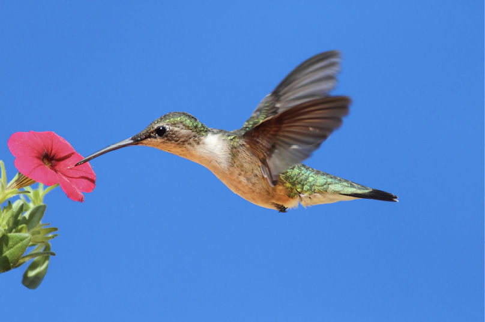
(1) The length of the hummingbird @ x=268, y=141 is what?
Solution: around 9.3cm
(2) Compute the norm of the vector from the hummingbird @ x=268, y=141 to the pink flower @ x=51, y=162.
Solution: My estimate is 6.1cm.
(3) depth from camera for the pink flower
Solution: It's roughly 18.2cm from the lens.
